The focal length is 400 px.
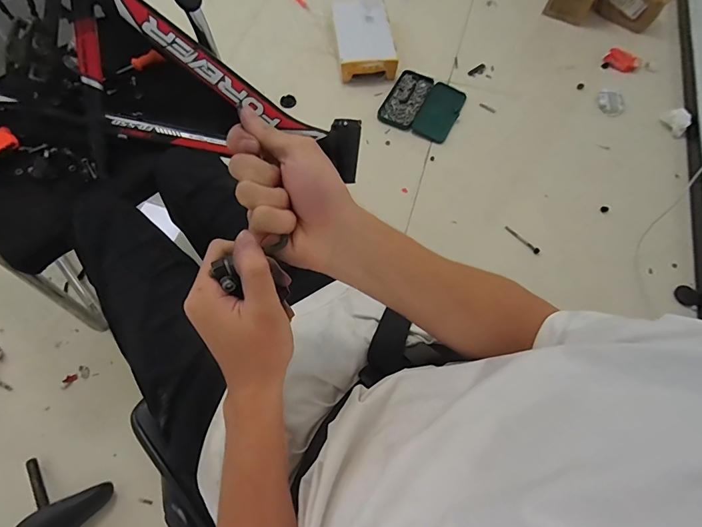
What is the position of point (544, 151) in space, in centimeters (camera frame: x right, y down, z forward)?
(61.4, -36.1, 132.5)

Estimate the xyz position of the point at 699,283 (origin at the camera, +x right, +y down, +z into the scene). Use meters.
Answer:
(0.937, 0.055, 1.147)

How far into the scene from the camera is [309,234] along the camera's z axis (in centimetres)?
28.1

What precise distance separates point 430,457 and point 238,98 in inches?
25.01

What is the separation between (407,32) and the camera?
147.0 centimetres

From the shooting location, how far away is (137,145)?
66.0 cm

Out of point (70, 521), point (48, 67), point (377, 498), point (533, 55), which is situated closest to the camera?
point (377, 498)

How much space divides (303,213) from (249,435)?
0.160 meters

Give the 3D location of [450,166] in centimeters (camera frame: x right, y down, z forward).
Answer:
(30.1, -30.0, 125.3)

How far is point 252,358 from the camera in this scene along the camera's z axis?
267mm

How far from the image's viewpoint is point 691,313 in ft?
3.699

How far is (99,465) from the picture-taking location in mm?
851

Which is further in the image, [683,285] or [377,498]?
[683,285]

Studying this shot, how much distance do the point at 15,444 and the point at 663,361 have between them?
3.887 feet

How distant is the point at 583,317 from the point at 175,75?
85.1 centimetres

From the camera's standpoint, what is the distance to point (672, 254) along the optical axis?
1186 mm

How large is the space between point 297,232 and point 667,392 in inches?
9.25

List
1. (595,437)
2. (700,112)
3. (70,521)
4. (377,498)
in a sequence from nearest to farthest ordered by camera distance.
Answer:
(595,437) → (377,498) → (70,521) → (700,112)

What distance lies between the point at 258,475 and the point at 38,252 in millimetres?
621

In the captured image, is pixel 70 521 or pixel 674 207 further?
pixel 674 207

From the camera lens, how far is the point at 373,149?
1.315 m

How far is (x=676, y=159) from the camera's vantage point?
135.4cm

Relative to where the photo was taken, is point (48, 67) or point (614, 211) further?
point (614, 211)
